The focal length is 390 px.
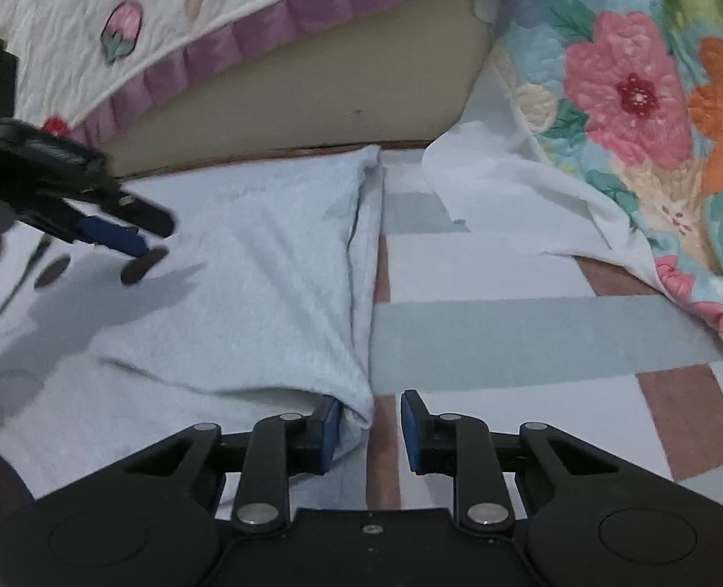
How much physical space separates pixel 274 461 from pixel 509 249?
0.794ft

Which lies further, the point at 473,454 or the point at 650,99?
the point at 650,99

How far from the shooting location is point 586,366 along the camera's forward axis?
189mm

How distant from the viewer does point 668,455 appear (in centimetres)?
14.2

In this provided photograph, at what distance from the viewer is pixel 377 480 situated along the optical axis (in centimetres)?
15.8

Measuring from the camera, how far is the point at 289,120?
1.320 feet

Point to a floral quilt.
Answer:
(692, 124)

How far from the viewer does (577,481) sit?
2.30 inches

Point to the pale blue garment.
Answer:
[252, 286]

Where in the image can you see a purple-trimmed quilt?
(211, 56)

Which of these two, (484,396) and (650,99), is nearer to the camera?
(484,396)

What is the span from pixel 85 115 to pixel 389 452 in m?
0.516

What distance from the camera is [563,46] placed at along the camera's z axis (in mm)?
279

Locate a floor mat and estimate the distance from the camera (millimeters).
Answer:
[509,338], 210 millimeters

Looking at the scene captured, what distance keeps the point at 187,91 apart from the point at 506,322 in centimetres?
39.7

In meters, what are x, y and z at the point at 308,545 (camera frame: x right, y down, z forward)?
(-0.008, 0.038, 0.049)

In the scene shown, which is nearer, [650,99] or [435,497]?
[435,497]

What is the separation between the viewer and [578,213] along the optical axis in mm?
292

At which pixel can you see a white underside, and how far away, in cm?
(524, 202), 31.0 cm

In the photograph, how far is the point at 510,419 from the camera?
17.3cm

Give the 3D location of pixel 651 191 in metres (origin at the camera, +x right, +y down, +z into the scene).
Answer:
(0.278, -0.103, 0.288)

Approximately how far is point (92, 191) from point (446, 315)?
8.61 inches
